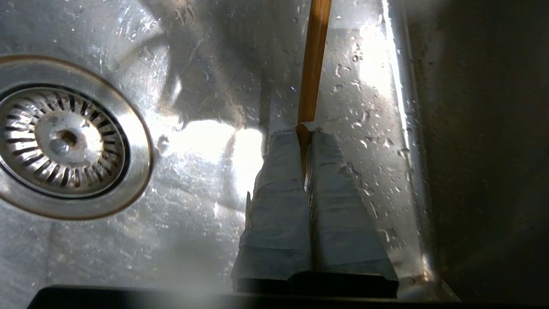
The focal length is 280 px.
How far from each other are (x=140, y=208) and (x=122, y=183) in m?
0.03

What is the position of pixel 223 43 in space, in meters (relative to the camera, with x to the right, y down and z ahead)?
(-0.033, -0.070, 0.178)

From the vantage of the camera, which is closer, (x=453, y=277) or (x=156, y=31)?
(x=156, y=31)

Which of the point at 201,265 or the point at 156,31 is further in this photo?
the point at 201,265

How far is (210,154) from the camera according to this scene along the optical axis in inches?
8.12

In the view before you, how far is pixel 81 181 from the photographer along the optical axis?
0.673 feet

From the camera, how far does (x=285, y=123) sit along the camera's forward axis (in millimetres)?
203

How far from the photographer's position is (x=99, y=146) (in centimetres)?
19.8

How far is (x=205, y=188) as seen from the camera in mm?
216

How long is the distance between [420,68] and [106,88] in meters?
0.21

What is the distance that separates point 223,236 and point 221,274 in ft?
0.13

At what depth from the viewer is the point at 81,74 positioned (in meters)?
0.18

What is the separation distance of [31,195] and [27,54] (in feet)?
0.34

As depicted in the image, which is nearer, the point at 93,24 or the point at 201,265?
the point at 93,24

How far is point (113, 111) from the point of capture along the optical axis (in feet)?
0.62

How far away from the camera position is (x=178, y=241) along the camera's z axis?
9.03 inches

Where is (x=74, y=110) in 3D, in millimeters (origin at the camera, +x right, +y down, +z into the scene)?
(-137, -29, 187)

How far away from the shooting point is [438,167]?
204 mm

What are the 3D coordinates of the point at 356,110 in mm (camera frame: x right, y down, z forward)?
(60, -31, 201)

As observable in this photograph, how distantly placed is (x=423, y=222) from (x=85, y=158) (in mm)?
280

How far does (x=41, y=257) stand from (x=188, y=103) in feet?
0.58
